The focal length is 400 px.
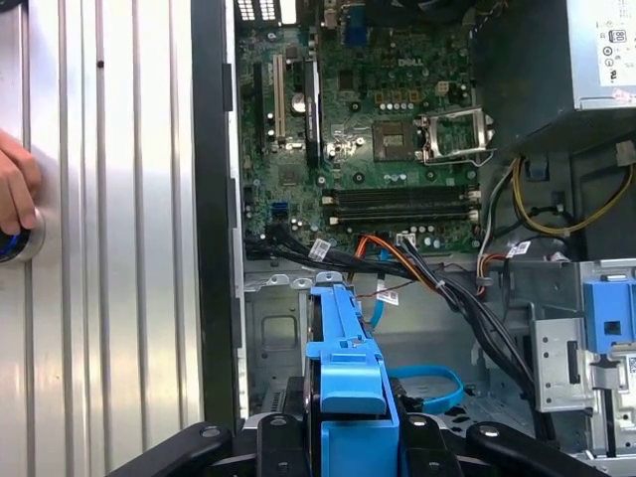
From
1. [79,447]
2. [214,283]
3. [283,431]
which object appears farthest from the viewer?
[79,447]

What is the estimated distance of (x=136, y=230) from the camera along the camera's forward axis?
41.7 cm

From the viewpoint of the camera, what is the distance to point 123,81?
425 mm

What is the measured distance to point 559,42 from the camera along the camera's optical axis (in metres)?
0.28

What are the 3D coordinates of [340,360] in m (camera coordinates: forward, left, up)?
(0.122, -0.007, -0.036)

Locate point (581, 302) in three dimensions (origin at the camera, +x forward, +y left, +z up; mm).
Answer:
(263, -179, -39)

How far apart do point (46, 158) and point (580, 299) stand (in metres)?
0.51

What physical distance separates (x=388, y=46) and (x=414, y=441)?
1.349ft

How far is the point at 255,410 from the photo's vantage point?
1.156ft

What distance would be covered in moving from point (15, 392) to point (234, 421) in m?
0.31

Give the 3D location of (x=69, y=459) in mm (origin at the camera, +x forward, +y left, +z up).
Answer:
(402, 256, -223)

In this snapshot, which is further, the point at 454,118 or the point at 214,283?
the point at 454,118

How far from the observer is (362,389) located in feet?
0.37

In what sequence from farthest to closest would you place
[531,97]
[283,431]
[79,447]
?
[79,447]
[531,97]
[283,431]

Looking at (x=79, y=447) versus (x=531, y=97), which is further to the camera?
(x=79, y=447)

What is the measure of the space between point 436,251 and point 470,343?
108mm

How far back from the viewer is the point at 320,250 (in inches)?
13.06

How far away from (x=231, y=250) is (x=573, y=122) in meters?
0.27

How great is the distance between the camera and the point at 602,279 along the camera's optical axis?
0.853 ft

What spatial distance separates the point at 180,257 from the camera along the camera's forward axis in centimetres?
41.6

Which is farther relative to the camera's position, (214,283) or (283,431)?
(214,283)

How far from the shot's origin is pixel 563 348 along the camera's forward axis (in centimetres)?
25.9

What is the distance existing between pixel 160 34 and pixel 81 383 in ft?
1.26
